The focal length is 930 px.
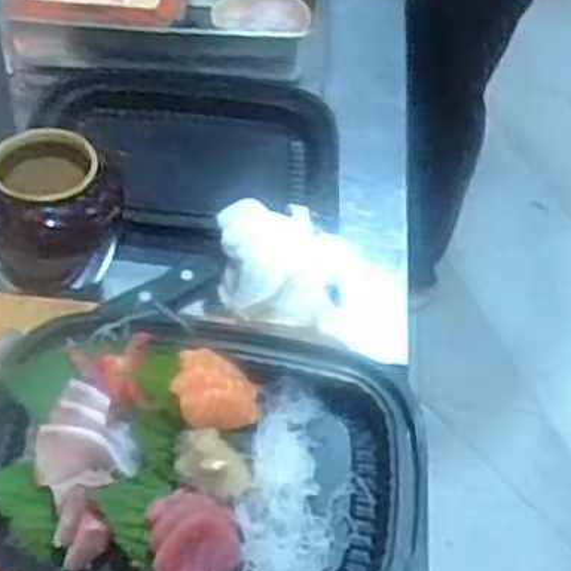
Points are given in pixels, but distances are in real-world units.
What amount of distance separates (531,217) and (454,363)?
1.240 feet

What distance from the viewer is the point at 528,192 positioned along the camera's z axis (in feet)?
6.05

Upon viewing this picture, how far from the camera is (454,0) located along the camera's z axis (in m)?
1.50

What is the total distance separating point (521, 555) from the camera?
1402mm

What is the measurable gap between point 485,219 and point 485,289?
147mm

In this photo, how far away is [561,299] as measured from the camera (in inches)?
69.06

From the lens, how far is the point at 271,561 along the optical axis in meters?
0.51

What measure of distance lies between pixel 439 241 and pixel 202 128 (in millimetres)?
1050

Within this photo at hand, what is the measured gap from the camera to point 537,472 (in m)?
1.52

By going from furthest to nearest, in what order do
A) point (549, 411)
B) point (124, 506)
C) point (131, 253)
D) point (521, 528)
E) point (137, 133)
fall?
point (549, 411)
point (521, 528)
point (137, 133)
point (131, 253)
point (124, 506)

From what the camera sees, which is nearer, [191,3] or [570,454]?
[191,3]

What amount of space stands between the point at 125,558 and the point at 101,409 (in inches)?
3.32

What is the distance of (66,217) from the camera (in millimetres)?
598

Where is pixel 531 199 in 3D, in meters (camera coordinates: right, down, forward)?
(0.490, -0.171, 1.848)

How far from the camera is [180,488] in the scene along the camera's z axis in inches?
20.11

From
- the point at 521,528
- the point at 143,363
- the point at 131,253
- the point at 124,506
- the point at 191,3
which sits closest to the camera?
the point at 124,506

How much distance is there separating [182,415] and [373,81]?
47.1 cm

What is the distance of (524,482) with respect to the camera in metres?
1.51

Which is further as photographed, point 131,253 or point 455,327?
point 455,327

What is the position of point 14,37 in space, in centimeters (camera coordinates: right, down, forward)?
(-23.2, -21.2, 77.9)

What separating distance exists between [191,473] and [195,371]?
0.06m

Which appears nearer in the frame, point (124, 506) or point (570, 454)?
point (124, 506)

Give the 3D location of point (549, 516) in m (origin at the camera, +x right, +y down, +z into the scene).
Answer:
(0.411, 0.359, 1.470)
